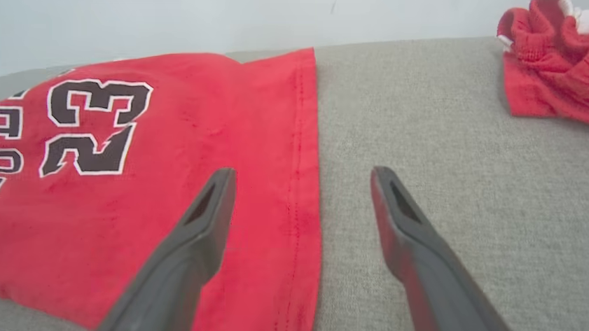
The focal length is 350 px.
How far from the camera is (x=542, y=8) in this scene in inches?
9.29

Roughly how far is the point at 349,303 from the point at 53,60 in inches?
32.52

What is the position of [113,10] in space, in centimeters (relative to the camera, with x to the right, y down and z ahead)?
(-32.5, -27.8, 62.4)

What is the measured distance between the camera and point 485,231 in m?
0.16

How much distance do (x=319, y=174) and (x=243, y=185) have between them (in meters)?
0.05

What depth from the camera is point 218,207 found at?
0.09 metres

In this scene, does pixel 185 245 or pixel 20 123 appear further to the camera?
pixel 20 123

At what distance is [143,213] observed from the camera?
0.699 feet

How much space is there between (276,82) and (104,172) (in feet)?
0.49

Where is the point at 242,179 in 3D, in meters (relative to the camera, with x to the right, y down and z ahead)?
(-0.033, 0.009, 0.221)

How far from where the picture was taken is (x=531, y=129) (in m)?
0.21

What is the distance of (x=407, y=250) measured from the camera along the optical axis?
0.08 meters

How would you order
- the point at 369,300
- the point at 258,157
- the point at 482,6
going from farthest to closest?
1. the point at 482,6
2. the point at 258,157
3. the point at 369,300

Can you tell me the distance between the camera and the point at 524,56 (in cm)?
22.6

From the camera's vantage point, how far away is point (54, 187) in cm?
24.0

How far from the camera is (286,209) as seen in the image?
0.20 m

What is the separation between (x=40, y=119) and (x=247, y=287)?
0.758ft

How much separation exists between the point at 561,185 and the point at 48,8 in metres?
0.84

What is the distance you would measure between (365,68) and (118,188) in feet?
0.75

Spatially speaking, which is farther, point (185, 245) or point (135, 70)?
point (135, 70)

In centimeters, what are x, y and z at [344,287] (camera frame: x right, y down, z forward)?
(2.4, 5.7, 15.8)

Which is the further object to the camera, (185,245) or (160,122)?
(160,122)

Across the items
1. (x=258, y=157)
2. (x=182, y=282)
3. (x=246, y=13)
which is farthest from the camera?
(x=246, y=13)
